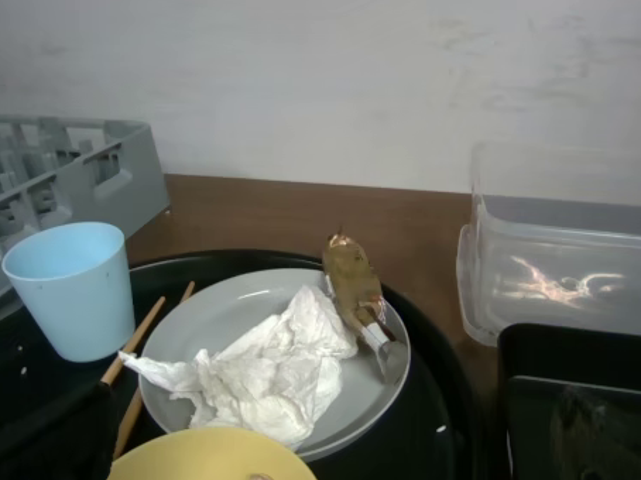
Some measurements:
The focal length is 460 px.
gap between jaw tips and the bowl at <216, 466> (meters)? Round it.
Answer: 0.17 m
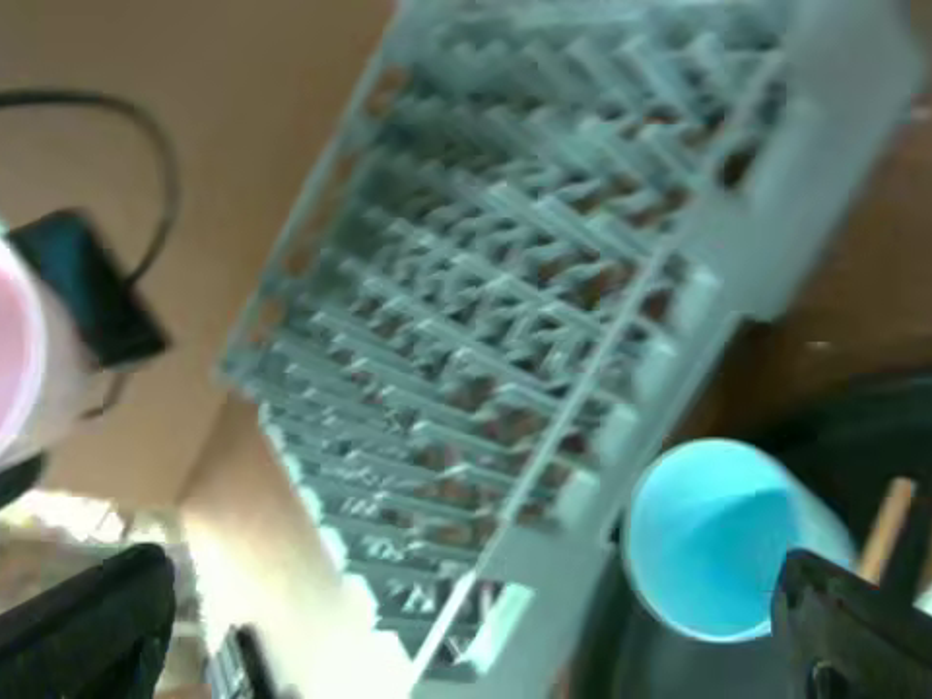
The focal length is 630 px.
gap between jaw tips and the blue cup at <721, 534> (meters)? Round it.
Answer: 0.25 m
